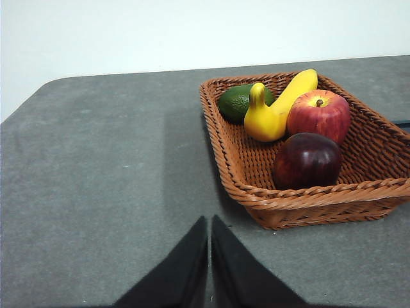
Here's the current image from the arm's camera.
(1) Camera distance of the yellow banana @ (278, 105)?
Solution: About 37.5 cm from the camera.
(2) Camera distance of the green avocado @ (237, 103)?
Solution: About 41.3 cm from the camera.
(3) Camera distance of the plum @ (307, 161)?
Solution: About 26.5 cm from the camera.
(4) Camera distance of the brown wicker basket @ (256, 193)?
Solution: About 22.4 cm from the camera.
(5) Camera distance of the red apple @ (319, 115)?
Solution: About 32.0 cm from the camera.
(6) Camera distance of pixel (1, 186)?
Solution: About 34.6 cm from the camera.
